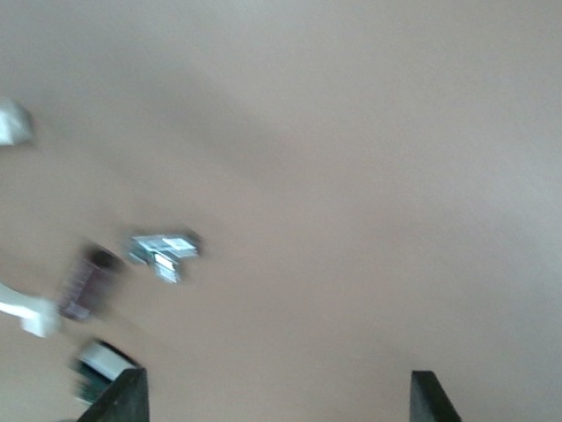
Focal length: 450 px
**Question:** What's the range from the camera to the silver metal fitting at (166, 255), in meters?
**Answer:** 0.37

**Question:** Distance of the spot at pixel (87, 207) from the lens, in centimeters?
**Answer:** 39

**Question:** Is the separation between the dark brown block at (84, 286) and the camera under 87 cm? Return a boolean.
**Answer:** true

